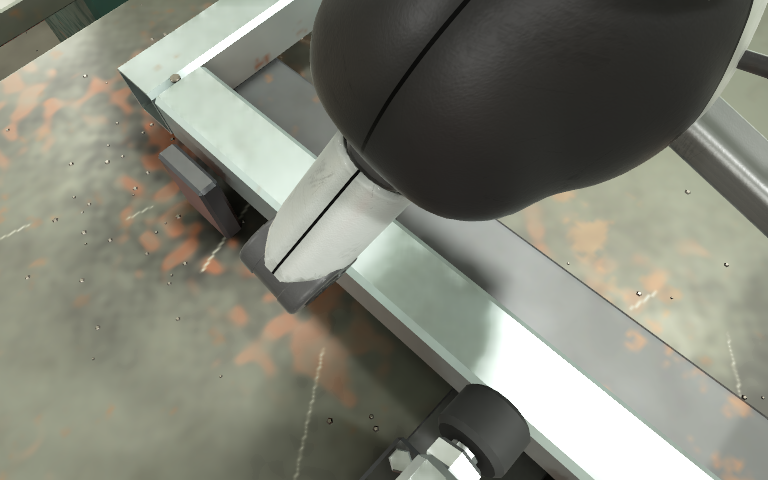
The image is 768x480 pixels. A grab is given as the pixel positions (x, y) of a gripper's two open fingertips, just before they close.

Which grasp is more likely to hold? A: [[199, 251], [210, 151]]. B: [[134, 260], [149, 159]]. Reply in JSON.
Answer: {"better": "A", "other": "misses"}

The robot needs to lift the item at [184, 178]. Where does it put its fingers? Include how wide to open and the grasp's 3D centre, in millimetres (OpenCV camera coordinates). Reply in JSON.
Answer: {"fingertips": [[181, 218], [230, 180]], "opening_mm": 35, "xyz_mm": [-102, -23, 319]}

